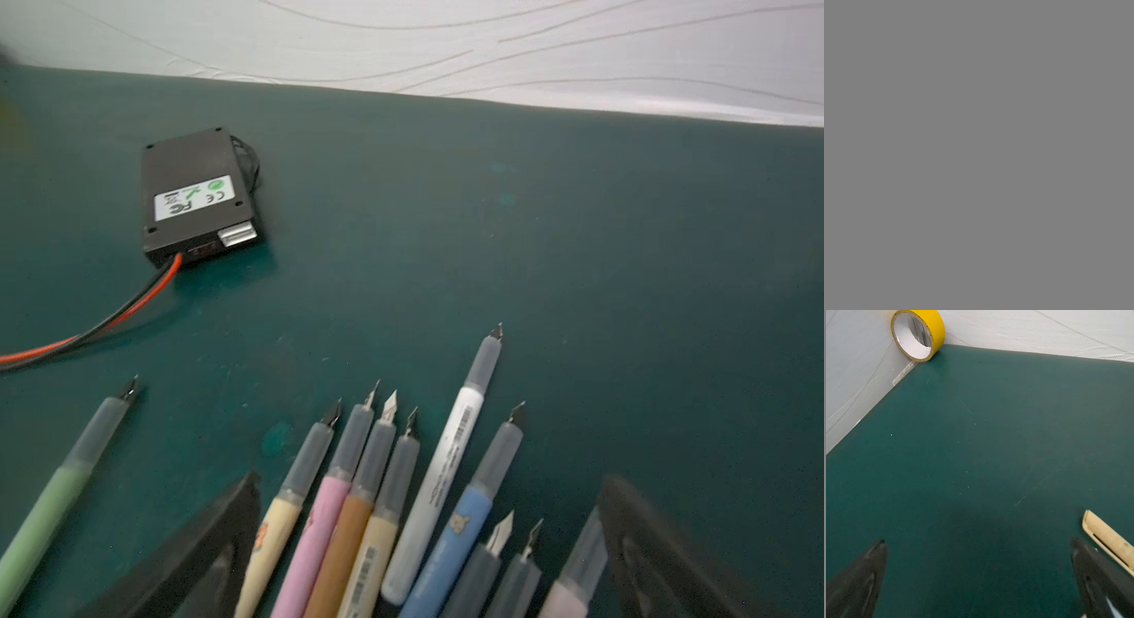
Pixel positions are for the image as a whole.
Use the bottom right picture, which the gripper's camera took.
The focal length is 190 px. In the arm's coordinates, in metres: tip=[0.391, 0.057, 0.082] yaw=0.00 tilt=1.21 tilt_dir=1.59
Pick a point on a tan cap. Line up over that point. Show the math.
Tan cap: pixel (1119, 546)
Going straight down, the gripper lands at: (982, 581)
Gap right in the picture ~ 0.111 m
Gap up in the picture ~ 0.017 m
Picture right, in the arm's axes = (cos(yaw), sin(yaw)) = (cos(0.00), sin(0.00)) = (1.000, 0.000)
Picture up, in the arm's axes = (-sin(yaw), cos(yaw)) = (0.000, 1.000)
Move = gap right * picture right + gap up * picture up = 0.111 * (1.000, 0.000) + 0.017 * (0.000, 1.000) = (0.111, 0.017) m
New position = tip + move = (0.391, 0.057) + (0.111, 0.017) = (0.502, 0.074) m
Distance to move = sqrt(0.111**2 + 0.017**2) = 0.112 m
Lined up before moving (within 0.02 m)? 0.112 >= 0.02, so no
